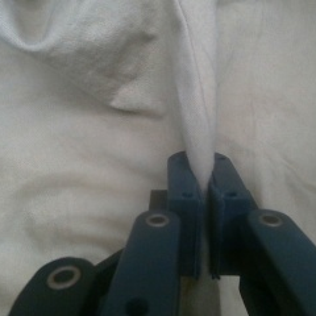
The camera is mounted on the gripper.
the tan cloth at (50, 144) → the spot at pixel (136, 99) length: 2.1 in
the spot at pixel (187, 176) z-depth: 3.5 in
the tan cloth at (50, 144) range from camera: 5.7 in
